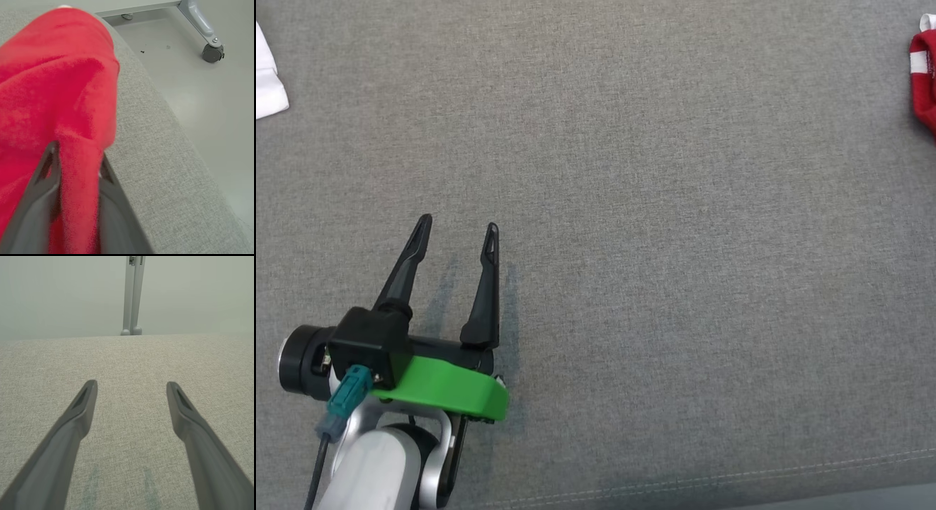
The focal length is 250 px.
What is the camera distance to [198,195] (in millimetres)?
203

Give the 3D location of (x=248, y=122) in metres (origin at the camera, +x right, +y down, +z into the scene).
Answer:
(0.323, -0.012, 0.774)

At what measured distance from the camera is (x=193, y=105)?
0.74m

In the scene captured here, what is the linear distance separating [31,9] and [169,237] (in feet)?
0.76

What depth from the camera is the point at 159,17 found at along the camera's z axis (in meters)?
0.92

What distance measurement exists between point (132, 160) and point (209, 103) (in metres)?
0.64

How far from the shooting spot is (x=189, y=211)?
0.633 feet

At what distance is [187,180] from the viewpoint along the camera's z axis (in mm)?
206

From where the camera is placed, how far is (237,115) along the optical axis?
30.63 inches

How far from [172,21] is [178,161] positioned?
0.82m

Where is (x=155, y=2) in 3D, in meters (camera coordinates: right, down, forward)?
(0.087, -0.389, 0.819)

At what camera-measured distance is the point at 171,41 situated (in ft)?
2.86

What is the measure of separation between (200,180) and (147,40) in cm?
69.7

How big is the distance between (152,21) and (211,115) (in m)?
0.38

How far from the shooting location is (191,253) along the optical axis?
17.8 cm

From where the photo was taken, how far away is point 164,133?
0.22 m

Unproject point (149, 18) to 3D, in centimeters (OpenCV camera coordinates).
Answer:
(7.4, -37.2, 89.4)
